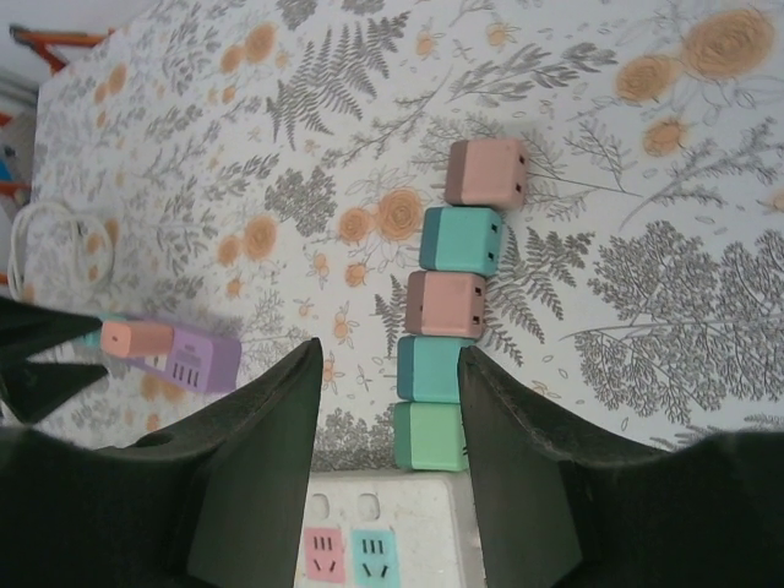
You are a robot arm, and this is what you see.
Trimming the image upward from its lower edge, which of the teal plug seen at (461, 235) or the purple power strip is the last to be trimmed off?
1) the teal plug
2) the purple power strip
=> 1) the teal plug
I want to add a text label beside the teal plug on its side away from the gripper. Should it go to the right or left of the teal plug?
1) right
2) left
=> 1) right
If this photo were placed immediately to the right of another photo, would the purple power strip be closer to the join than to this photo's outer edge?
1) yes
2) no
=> 1) yes
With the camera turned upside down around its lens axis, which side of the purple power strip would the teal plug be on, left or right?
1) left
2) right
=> 1) left
